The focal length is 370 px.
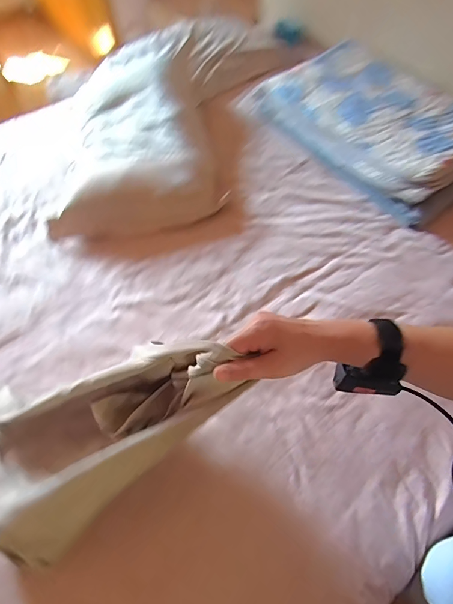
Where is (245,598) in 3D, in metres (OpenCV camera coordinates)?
(0.034, 0.524, 0.629)

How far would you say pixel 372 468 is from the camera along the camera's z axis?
27.90 inches

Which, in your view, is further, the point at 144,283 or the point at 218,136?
the point at 218,136

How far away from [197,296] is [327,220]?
1.403 ft

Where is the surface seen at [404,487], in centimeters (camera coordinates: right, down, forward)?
(34.0, 35.5, 67.8)

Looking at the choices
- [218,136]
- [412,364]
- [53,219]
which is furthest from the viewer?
[218,136]

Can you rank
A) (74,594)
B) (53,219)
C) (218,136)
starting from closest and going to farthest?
(74,594) < (53,219) < (218,136)

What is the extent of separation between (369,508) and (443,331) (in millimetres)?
479

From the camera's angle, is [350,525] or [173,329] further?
[173,329]

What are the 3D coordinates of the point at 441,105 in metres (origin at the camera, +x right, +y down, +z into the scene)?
(0.633, -0.573, 1.095)

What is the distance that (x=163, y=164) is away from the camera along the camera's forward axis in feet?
3.399

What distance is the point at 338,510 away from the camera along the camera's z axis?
679mm

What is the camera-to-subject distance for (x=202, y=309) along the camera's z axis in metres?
0.931

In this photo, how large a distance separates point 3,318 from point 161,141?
65.6cm

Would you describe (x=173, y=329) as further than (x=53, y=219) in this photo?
No

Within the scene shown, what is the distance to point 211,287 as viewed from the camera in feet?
3.105

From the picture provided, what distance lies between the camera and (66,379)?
847 millimetres

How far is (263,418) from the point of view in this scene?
0.766m

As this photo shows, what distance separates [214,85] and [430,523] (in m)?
1.494

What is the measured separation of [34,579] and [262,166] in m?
1.162

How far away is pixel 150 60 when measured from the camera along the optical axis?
1399 millimetres

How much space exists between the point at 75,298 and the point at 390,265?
2.699 feet

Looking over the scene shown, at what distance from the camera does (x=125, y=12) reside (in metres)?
1.941
